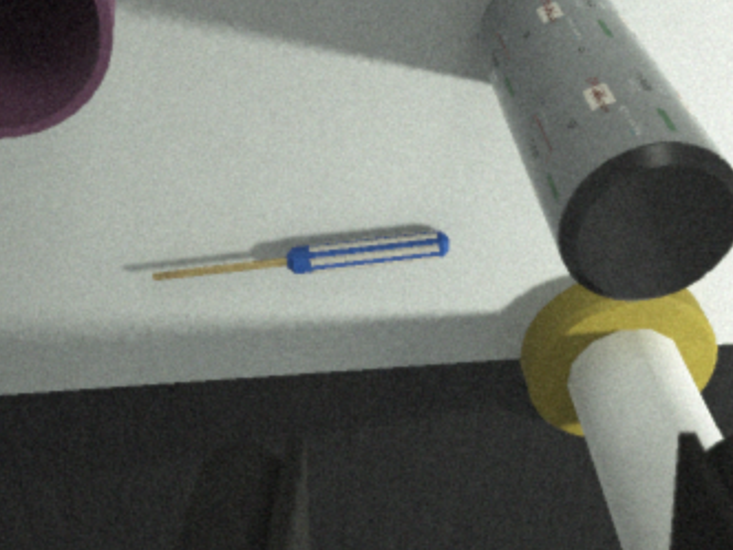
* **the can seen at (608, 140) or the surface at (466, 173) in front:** can seen at (608, 140)
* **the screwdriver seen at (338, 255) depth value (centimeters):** 41.8
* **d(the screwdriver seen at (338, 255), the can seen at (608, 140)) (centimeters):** 17.5
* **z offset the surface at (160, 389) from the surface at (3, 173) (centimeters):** 8.1
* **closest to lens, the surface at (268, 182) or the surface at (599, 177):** surface at (599, 177)
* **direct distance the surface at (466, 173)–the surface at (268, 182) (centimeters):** 8.1
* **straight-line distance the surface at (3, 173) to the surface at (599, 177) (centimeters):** 24.2
